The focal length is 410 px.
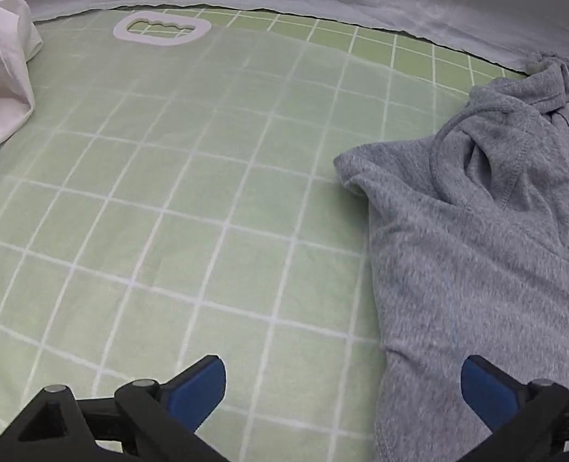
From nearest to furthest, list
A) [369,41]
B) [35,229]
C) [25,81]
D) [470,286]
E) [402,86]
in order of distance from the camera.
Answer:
[470,286]
[35,229]
[25,81]
[402,86]
[369,41]

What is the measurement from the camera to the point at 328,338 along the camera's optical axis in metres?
0.192

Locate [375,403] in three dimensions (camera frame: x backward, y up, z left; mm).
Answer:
(-174, -81, -41)

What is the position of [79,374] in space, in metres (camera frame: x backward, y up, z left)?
(-0.173, -0.068, 0.104)

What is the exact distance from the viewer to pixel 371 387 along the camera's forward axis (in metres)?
0.179

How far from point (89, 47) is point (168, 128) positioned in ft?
0.525

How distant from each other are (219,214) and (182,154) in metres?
0.055

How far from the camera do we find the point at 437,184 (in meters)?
0.216

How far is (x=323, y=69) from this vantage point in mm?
312

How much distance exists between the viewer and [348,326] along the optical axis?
196 millimetres

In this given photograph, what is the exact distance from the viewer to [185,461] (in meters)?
0.064

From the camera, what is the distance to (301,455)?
160 mm

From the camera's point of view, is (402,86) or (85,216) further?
(402,86)

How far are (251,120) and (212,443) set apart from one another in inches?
7.96

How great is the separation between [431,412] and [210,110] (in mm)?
234

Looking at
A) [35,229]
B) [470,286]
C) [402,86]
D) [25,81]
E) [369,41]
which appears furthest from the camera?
[369,41]

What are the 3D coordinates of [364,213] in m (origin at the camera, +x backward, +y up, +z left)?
(-0.234, 0.010, -0.047)

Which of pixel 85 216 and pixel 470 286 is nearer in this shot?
pixel 470 286

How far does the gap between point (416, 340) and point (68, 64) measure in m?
0.355

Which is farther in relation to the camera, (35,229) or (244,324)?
(35,229)

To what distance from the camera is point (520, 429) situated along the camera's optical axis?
6.4 centimetres

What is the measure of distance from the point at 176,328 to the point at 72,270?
7.2 centimetres

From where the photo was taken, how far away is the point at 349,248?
0.221m
